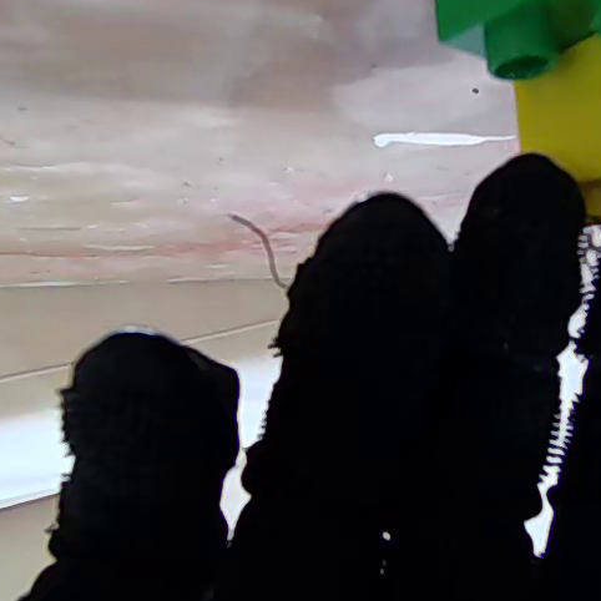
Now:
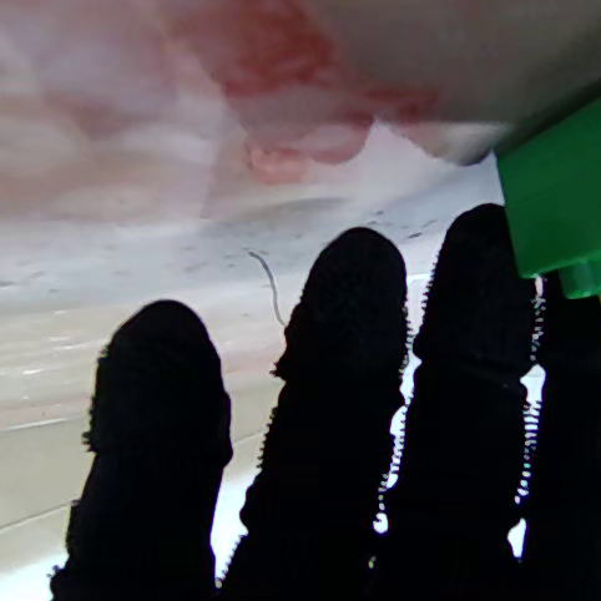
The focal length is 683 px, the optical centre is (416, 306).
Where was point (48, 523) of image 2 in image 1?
[50, 378]
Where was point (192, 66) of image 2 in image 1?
out of view
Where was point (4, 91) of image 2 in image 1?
out of view
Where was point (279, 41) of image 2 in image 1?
out of view
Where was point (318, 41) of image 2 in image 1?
out of view
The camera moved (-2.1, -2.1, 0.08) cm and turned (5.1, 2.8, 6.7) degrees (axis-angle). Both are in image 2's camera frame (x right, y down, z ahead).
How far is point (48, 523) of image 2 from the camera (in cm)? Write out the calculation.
Same point in image 1: (50, 378)
Lens distortion: small
With the camera's turn undone = (50, 378) rotated by (-5.1, -2.8, -6.7) degrees = (14, 489)
Parallax in x = 14 - 48 = -34 px
Pixels from centre = 14 - 416 = -402 px
Depth = (focal length * move right - pixels from centre * move ahead) / parallax = (683 * (-2.1) - (-402) * 0.08) / (-34) = (-1434.3 - (-32.16)) / (-34) = -1402.14 / (-34) = 41.2 cm
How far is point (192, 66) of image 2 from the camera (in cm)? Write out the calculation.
Same point in image 1: out of view, so can't triangulate
Depth by eye ~ 6.4 cm
